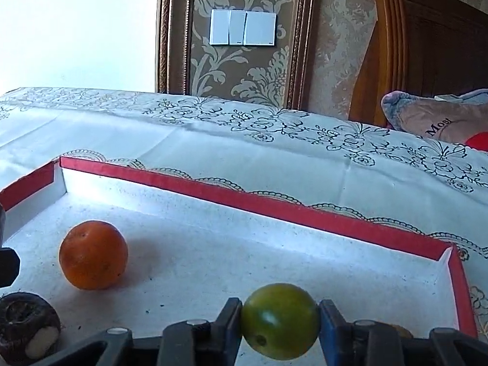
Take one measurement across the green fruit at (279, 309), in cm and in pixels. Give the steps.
True span ≈ 2.8 cm
Endpoints: (279, 283), (279, 359)
Span in pixels = 359 − 283 = 76 px
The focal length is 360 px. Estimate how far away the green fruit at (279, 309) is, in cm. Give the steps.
Depth = focal length × true span / span in pixels = 360 × 2.8 / 76 = 13.3 cm
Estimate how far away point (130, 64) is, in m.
0.75
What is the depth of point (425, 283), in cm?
22.9
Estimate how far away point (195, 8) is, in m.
0.72
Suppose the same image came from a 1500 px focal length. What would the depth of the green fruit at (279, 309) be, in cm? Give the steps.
Depth = focal length × true span / span in pixels = 1500 × 2.8 / 76 = 55.3 cm
